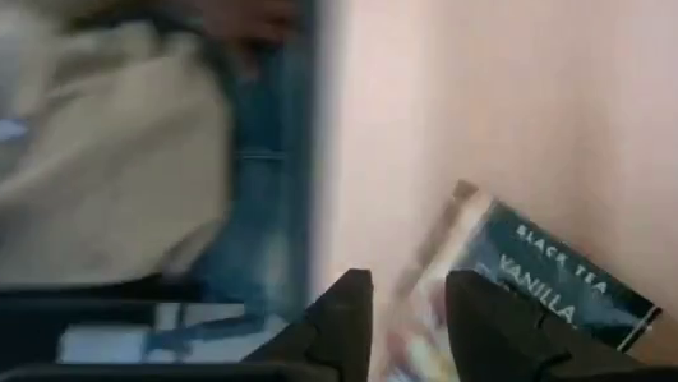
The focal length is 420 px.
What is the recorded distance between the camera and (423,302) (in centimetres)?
11.4

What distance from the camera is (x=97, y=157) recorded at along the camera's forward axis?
1.968 feet

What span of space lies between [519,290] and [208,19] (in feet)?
1.88

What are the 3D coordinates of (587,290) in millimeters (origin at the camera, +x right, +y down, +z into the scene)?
(54, 21, 84)

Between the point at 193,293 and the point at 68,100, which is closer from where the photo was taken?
the point at 68,100

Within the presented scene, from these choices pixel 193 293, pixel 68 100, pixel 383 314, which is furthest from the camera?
pixel 193 293

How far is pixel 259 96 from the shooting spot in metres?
0.59

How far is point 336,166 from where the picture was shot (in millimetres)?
147

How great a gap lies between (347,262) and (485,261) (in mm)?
51

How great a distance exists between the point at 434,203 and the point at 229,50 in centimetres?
53.9

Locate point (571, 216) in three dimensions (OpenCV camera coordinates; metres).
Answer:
(0.054, 0.006, 0.091)

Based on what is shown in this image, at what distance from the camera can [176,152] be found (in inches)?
24.32

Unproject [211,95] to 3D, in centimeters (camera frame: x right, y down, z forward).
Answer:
(-18.1, -13.6, 61.1)

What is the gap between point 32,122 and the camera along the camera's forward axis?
2.006 ft

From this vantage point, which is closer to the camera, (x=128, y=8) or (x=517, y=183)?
(x=517, y=183)

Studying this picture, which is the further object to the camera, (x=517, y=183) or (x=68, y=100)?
(x=68, y=100)

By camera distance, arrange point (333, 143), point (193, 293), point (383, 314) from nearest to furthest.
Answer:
point (383, 314), point (333, 143), point (193, 293)

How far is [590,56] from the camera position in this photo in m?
0.09

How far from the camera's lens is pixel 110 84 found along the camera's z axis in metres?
0.61

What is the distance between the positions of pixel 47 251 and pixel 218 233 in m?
0.25

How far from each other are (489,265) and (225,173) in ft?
1.87

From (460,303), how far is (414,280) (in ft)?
0.10

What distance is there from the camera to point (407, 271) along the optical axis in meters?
0.12
